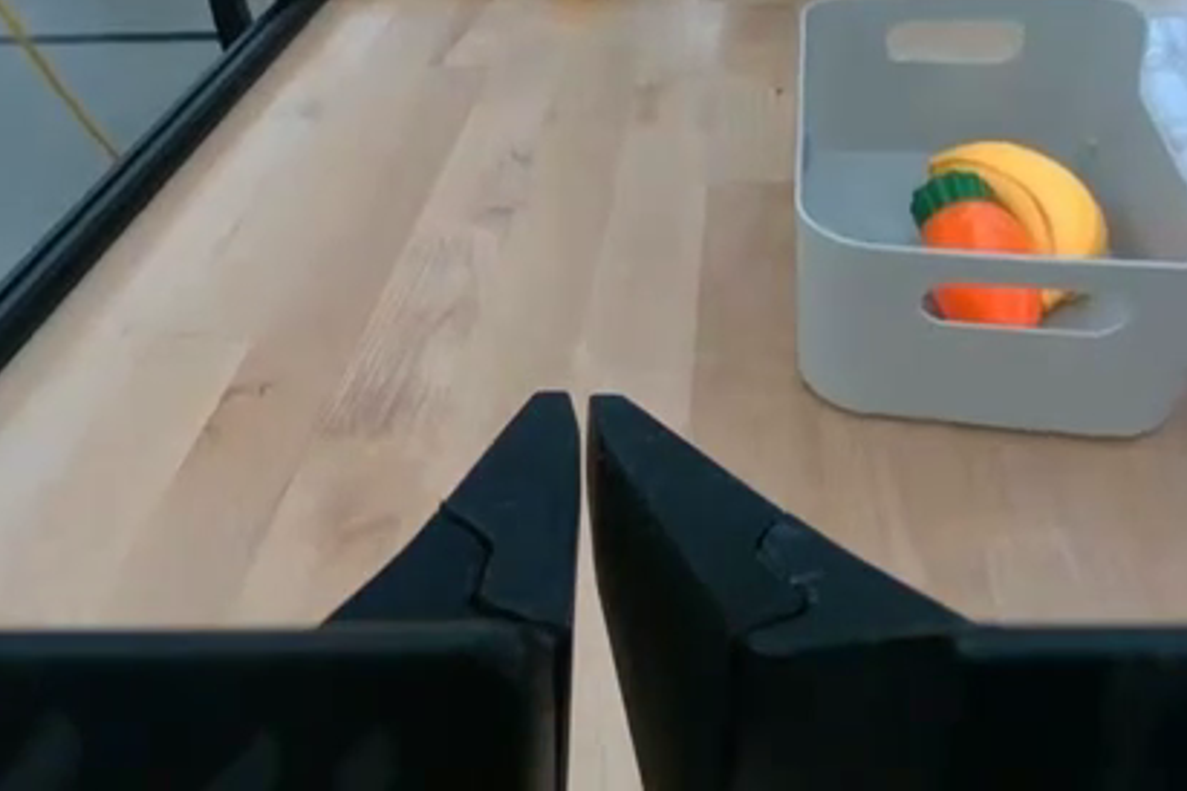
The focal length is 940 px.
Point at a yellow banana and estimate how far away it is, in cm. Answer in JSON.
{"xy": [1044, 194], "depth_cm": 37.4}
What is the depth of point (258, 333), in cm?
42.5
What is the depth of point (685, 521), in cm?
7.4
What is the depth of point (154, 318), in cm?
44.2
